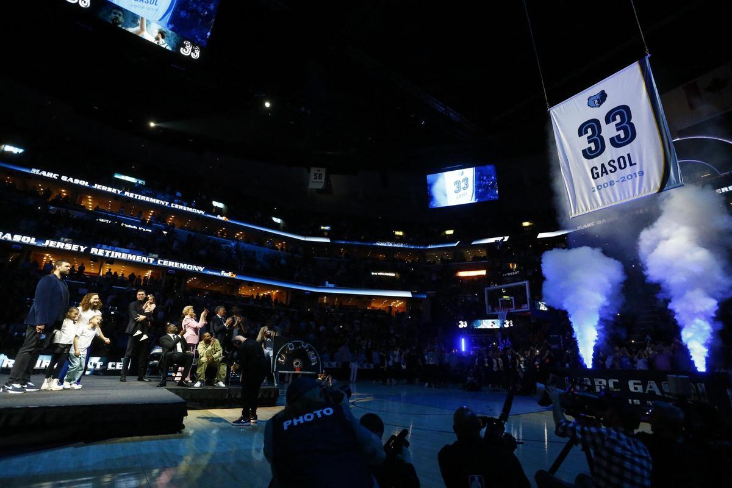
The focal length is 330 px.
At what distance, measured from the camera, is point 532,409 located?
10.0 metres

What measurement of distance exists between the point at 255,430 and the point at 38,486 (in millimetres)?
3014

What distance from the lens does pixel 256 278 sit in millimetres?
25938

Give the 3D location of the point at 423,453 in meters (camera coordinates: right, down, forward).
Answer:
(0.83, 3.03, 4.84)

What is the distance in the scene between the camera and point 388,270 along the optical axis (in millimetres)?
31406

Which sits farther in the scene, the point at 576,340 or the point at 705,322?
the point at 576,340

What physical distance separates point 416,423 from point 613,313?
654 inches

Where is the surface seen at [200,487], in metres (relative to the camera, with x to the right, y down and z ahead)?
(-1.63, 2.40, 3.30)

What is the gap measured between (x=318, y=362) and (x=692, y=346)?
41.3ft

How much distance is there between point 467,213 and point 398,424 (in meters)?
27.2

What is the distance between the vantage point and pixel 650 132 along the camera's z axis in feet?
16.0

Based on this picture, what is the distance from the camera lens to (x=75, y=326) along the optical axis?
5.78 meters

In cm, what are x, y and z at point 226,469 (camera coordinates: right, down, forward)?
(-161, 259, 384)

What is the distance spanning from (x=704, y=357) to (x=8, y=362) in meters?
21.5

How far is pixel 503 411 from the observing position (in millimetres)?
2914

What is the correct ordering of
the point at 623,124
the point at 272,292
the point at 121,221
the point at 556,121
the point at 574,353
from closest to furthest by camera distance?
the point at 623,124
the point at 556,121
the point at 574,353
the point at 121,221
the point at 272,292

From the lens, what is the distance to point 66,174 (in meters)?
20.9

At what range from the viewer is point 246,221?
27.7m

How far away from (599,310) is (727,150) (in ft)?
30.3

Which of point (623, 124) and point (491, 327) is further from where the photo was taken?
point (491, 327)

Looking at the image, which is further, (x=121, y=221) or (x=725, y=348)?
(x=121, y=221)

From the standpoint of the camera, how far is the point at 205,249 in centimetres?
2494

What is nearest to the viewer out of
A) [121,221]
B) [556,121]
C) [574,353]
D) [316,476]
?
[316,476]
